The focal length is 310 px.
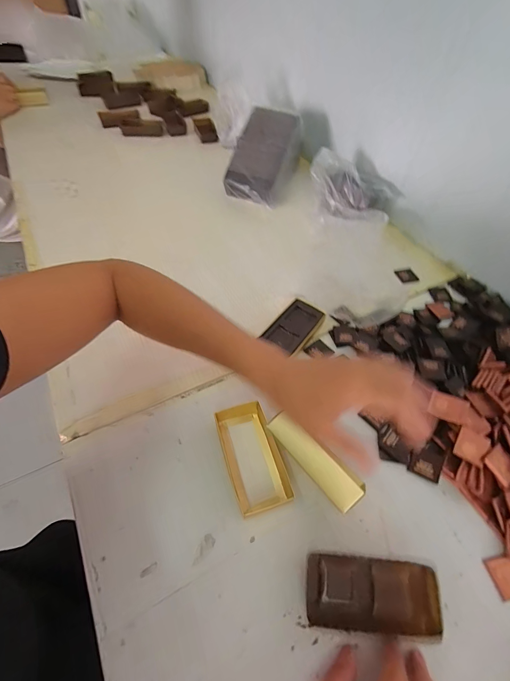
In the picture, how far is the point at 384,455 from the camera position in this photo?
0.380 m

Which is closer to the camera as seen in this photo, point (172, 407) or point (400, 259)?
point (172, 407)

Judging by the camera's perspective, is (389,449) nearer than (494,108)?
Yes

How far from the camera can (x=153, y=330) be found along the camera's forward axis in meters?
0.339

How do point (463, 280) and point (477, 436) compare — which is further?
point (463, 280)

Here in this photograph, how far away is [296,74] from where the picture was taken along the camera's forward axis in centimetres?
92.4

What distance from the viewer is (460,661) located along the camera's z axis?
10.86 inches

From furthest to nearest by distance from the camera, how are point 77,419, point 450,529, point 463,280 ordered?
point 463,280 → point 77,419 → point 450,529

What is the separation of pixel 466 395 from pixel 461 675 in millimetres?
268

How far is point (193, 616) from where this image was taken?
0.943 feet

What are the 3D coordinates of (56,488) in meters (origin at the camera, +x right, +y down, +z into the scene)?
(-0.302, 0.224, 0.478)

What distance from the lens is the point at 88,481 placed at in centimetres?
34.2

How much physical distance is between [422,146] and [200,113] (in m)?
0.770

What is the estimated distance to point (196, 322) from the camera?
1.043 feet

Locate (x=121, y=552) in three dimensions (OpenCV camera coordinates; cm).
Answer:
(-13.1, 20.9, 31.0)

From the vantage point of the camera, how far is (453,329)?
51.1cm

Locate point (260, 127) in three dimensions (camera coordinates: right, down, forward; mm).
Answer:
(13, -484, 716)

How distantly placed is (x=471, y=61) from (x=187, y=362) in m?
1.224

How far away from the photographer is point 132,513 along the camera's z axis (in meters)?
0.330

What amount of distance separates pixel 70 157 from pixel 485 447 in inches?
50.37

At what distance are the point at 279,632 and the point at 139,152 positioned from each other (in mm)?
1169

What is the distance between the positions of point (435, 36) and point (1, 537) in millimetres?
1512

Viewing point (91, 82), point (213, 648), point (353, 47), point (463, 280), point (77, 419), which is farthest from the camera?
point (91, 82)
